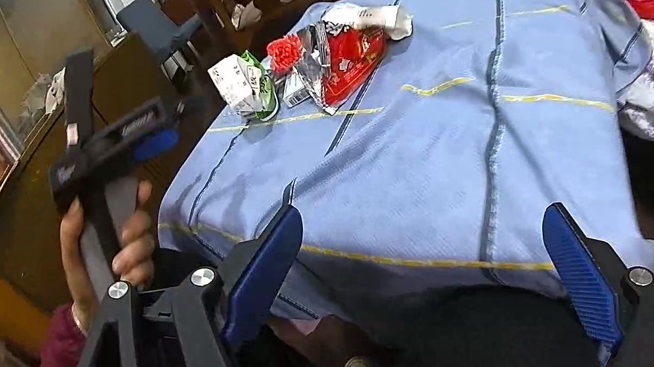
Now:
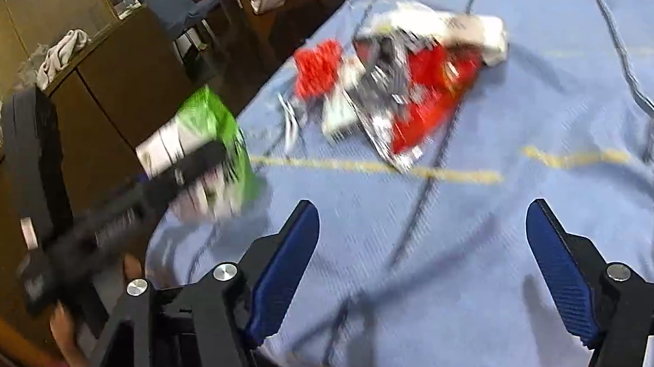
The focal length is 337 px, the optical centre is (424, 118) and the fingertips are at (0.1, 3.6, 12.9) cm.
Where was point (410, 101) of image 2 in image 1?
[337, 69]
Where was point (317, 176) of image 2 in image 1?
[280, 127]
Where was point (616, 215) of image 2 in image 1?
[464, 119]
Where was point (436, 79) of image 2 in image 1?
[355, 53]
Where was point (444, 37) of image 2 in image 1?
[357, 23]
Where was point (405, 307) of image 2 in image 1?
[321, 189]
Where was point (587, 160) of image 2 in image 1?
[445, 87]
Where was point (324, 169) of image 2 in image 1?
[284, 122]
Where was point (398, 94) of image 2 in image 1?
[325, 64]
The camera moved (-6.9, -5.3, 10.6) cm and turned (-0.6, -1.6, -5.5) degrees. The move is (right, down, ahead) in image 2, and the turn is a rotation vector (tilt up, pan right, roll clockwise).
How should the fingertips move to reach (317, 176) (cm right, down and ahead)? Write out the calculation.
Same point in image 1: (280, 127)
Lens distortion: small
Without the rotation = (280, 127) rotated by (0.6, 1.6, 5.5) degrees = (291, 110)
Disparity in y = 110 − 176 = -66 px
Pixels from centre = 110 − 118 = -8 px
Depth = (focal length × move down − pixels from centre × move ahead) ÷ disparity = (337 × (-5.3) − (-8) × 10.6) ÷ (-66) = (-1786.1 − (-84.8)) ÷ (-66) = -1701.3 ÷ (-66) = 25.8 cm
Right of the camera ≈ -8.6 cm
Down from the camera ≈ 4.7 cm
Offset = (right, down, depth) − fingertips = (-8.6, 4.7, 25.8) − (0.1, 3.6, 12.9) = (-8.7, 1.1, 12.9) cm
Between the fingers? no
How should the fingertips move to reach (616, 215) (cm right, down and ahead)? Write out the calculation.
Same point in image 1: (464, 119)
Lens distortion: too large to triangulate
Estimated depth ≈ 15.9 cm
Right of the camera ≈ 10.6 cm
Down from the camera ≈ 5.4 cm
Offset = (right, down, depth) − fingertips = (10.6, 5.4, 15.9) − (0.1, 3.6, 12.9) = (10.5, 1.8, 3.0) cm
Between the fingers? no
